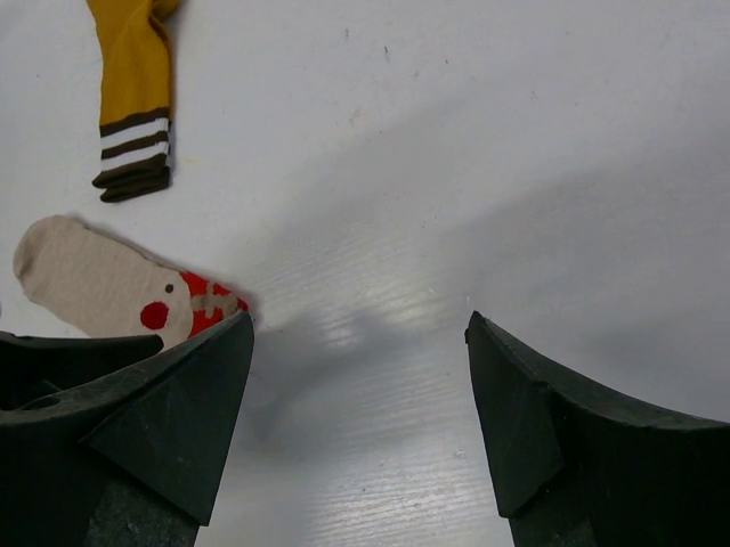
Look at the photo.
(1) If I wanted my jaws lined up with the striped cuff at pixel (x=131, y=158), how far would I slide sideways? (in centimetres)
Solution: 19.5 centimetres to the left
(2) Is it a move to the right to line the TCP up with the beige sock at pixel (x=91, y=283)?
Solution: No
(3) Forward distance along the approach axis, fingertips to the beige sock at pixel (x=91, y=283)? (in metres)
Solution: 0.144 metres
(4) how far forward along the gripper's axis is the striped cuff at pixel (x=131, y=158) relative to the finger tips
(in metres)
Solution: 0.221 metres
